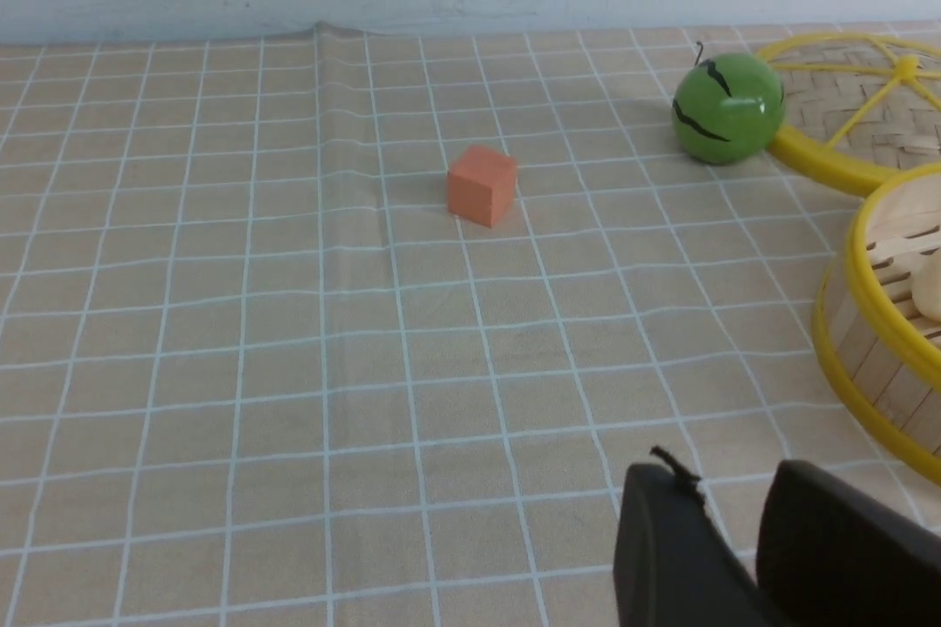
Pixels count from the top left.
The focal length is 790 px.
> The orange cube at (x=483, y=185) width, in inches? Answer in JSON.
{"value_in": 1.9}
> What's the depth of the green round fruit at (x=727, y=109) in this frame, in inches? Answer in JSON.
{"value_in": 21.1}
> What is the depth value of the table at (x=115, y=393), in inches? Answer in JSON.
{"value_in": 17.3}
